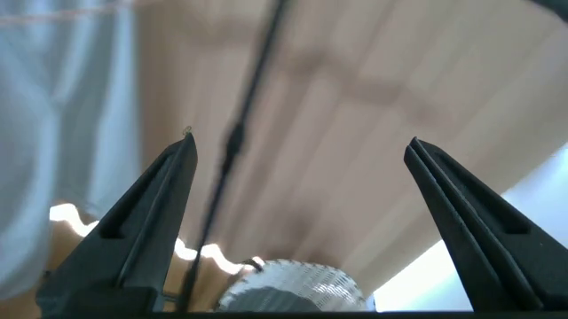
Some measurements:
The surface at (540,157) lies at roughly 65.8 cm from the camera.
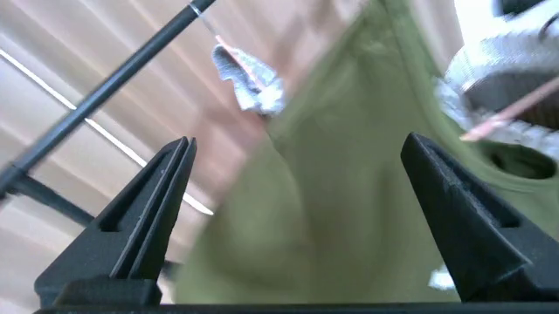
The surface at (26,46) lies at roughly 50.0 cm from the camera.
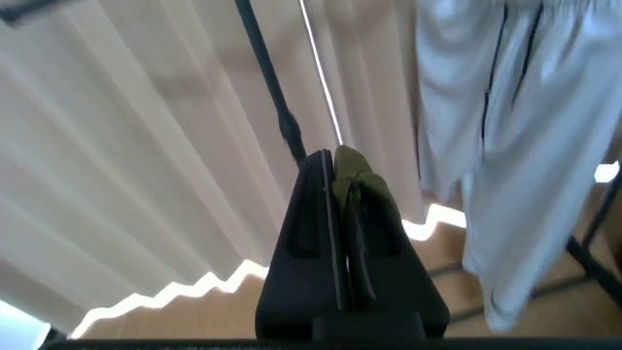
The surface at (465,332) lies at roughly 94.1 cm from the camera.
